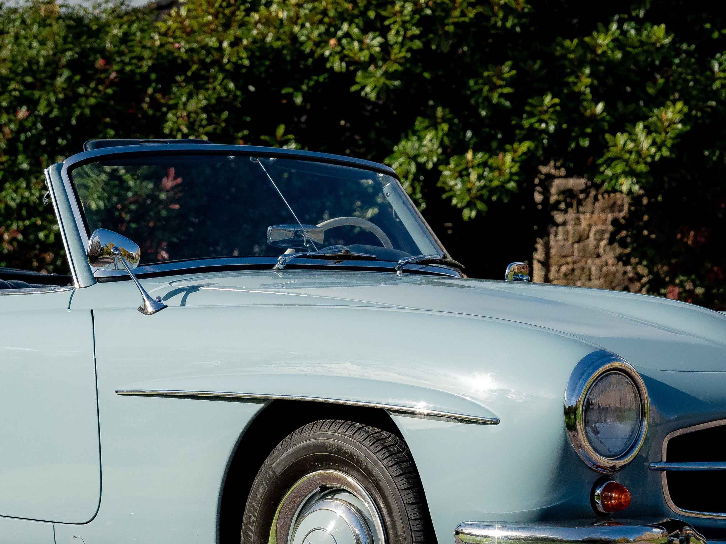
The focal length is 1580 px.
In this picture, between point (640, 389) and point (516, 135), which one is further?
point (516, 135)

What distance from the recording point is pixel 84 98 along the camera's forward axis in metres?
14.0

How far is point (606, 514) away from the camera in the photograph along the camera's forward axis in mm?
3769

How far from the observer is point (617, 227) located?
17.1 metres

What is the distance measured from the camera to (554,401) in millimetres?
3712

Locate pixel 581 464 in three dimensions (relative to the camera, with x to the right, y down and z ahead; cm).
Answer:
(51, 45, 374)

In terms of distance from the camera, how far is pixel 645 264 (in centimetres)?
1711

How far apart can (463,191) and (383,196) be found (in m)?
8.13

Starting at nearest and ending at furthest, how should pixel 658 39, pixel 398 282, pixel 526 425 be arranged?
pixel 526 425, pixel 398 282, pixel 658 39

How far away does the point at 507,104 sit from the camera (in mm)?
13539

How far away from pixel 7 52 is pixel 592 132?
5.30 metres

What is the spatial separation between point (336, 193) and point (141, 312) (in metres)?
1.08

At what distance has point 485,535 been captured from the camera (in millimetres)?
3744

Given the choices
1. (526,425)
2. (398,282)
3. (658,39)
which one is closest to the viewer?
(526,425)

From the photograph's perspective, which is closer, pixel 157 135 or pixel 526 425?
pixel 526 425

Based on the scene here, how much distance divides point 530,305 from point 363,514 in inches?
31.9

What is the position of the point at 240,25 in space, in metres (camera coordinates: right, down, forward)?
(-1.10, -2.21, 14.20)

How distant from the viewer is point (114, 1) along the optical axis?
48.5 ft

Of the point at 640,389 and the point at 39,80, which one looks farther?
the point at 39,80

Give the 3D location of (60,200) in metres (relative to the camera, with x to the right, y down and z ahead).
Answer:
(-0.99, -0.23, 5.12)

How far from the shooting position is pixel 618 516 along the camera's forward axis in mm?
3789

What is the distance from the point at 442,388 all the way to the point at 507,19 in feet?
33.7

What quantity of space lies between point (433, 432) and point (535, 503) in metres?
0.31
